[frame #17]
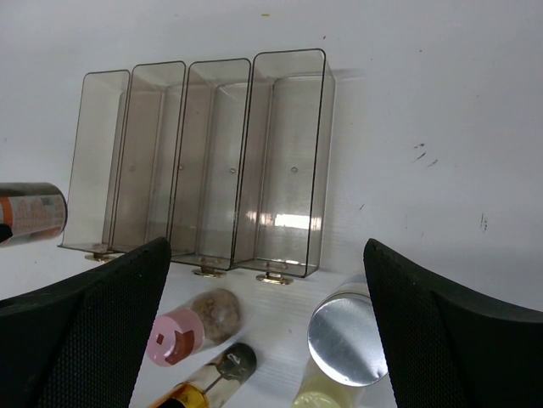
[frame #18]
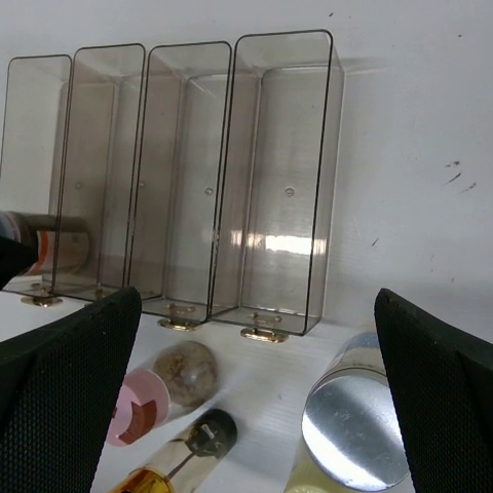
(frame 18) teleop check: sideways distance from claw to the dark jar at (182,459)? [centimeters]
About 6.1 centimetres left.
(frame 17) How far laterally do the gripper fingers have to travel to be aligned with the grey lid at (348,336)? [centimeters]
Looks like 5.0 centimetres right.
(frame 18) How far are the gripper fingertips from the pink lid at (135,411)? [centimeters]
Around 19.1 centimetres, I'd say.
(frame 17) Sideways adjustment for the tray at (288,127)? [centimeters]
That's 1.6 centimetres right.
